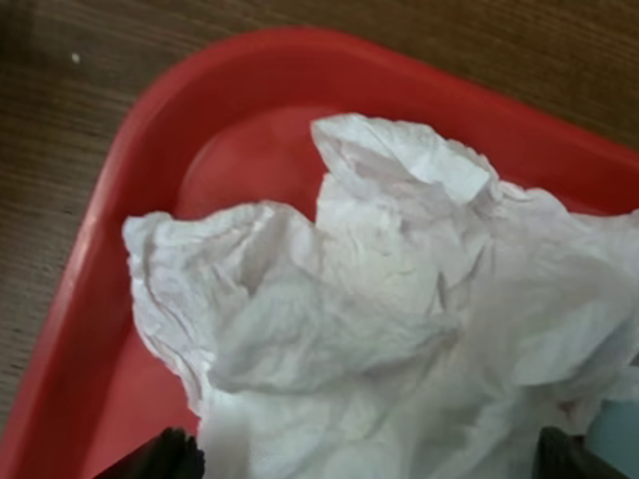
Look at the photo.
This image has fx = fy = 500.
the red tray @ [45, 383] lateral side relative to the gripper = left
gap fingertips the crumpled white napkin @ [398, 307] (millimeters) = 33
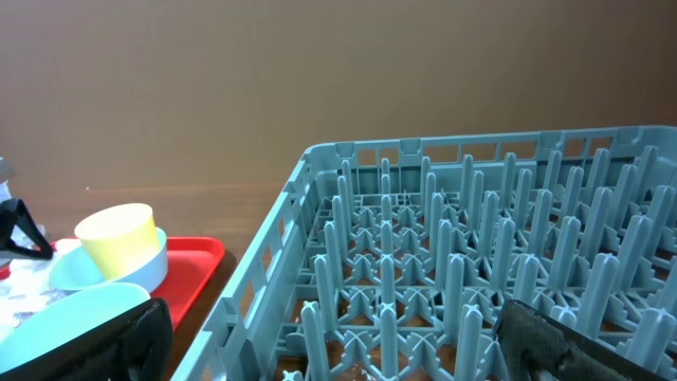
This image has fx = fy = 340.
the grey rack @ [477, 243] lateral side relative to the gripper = right
